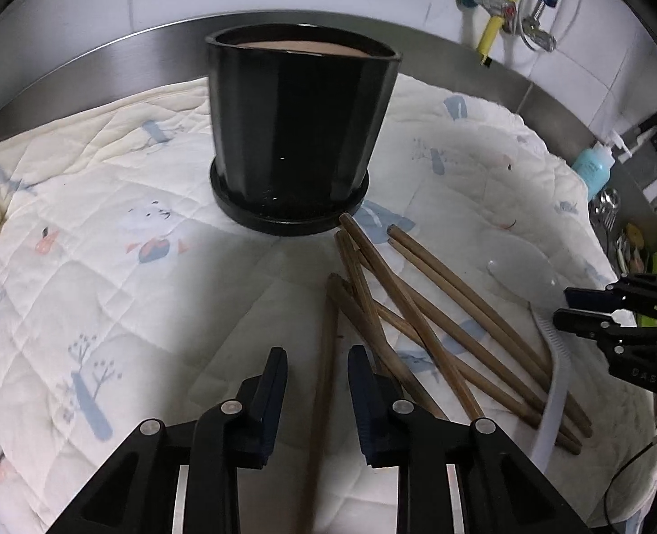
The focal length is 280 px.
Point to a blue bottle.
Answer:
[592,170]

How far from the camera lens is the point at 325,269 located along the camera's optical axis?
0.161 meters

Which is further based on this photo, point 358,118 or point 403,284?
point 403,284

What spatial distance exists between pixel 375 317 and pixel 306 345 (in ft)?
0.130

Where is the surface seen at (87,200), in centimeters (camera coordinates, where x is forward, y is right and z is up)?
(15.8, -19.5, 5.8)

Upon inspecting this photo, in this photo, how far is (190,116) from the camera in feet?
0.692

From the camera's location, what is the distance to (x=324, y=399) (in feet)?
0.395

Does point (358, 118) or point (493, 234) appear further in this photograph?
point (493, 234)

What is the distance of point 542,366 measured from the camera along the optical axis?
0.144 m

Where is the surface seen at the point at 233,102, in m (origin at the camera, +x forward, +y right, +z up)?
(0.105, -0.042, 0.075)

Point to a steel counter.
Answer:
(106,55)

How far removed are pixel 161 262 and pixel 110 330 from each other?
51 mm

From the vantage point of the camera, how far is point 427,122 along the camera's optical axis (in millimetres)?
291

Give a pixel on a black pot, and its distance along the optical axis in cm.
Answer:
(295,122), 11.0 cm

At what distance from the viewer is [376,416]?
0.073 metres

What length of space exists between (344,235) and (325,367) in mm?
81

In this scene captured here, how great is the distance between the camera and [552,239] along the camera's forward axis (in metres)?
0.228

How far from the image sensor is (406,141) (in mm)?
257

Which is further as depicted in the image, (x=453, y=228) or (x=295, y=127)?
(x=453, y=228)

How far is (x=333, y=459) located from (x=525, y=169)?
1.308ft
